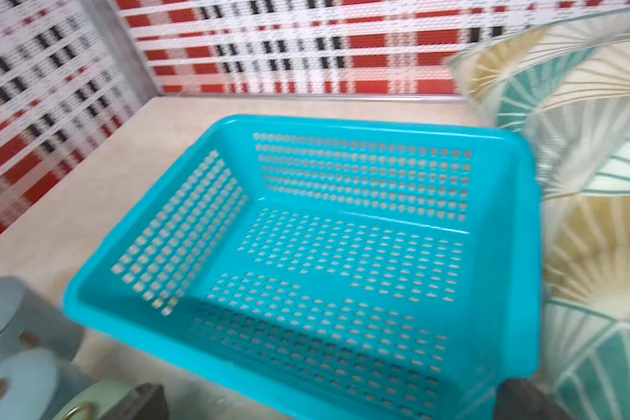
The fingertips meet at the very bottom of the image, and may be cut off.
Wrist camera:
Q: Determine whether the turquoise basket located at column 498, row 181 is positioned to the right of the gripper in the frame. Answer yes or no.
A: Yes
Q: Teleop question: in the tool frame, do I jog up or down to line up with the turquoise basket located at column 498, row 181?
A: Down
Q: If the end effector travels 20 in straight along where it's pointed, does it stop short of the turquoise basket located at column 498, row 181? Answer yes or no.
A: No
